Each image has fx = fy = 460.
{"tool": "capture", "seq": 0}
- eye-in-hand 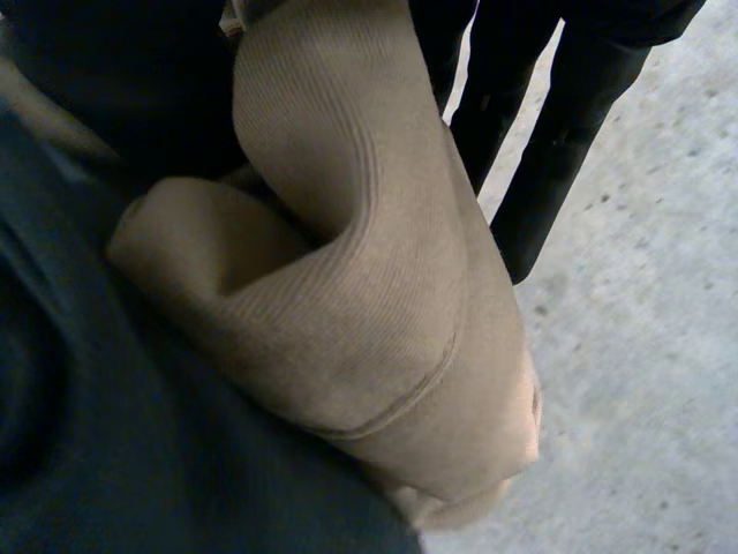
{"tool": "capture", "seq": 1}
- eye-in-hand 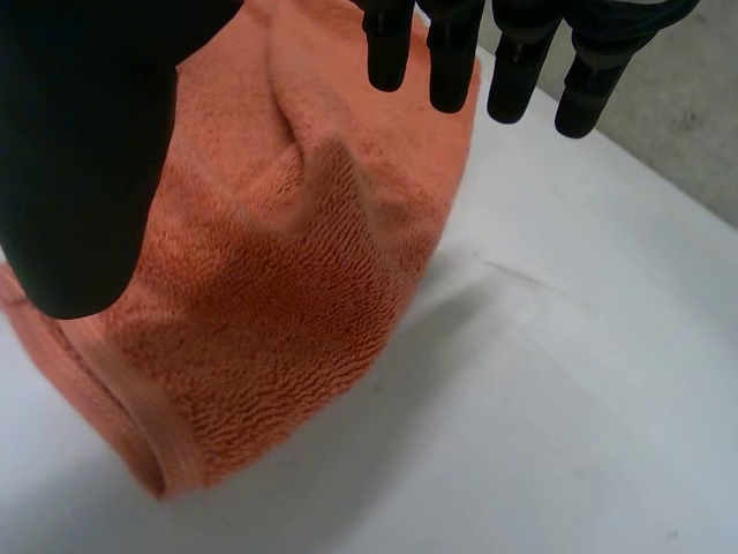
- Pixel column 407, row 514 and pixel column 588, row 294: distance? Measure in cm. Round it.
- ~20 cm
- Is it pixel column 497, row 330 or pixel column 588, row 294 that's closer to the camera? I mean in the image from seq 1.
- Pixel column 497, row 330 is nearer.
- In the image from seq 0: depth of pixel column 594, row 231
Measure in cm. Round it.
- It's 49 cm away.
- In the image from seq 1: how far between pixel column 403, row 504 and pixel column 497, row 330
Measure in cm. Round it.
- Close to 11 cm.
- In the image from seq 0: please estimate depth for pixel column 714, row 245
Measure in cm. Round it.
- Around 48 cm.
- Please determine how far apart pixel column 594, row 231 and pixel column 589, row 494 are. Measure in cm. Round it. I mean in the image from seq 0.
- 27 cm or so.
